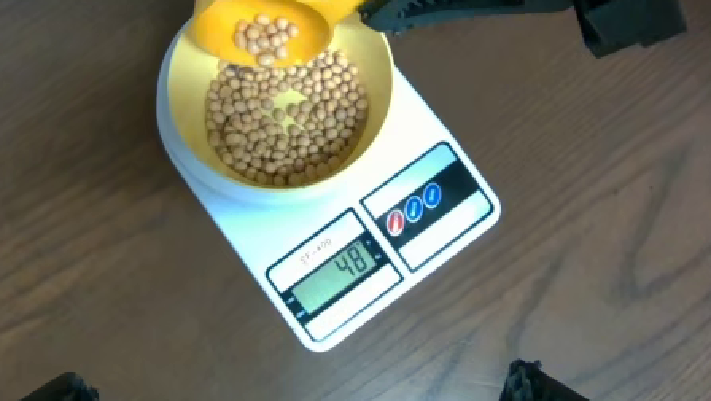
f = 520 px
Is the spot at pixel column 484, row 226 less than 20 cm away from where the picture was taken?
No
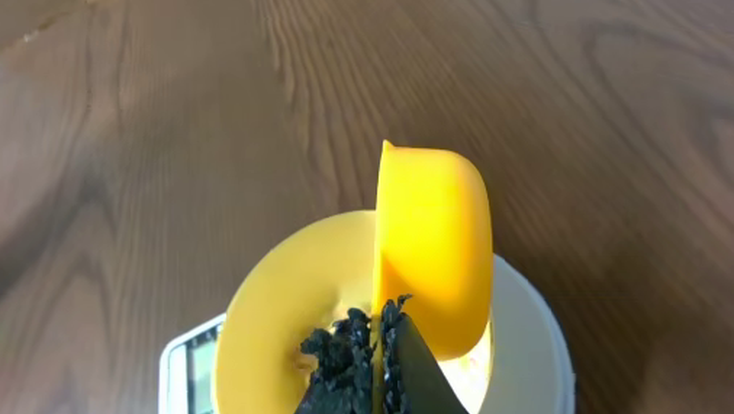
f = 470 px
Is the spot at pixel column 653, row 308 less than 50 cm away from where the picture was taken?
Yes
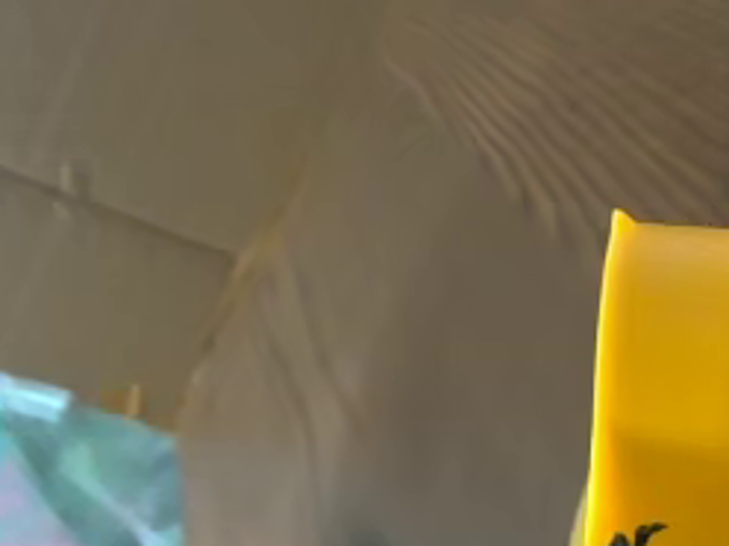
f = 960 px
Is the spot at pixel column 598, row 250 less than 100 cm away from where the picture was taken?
Yes
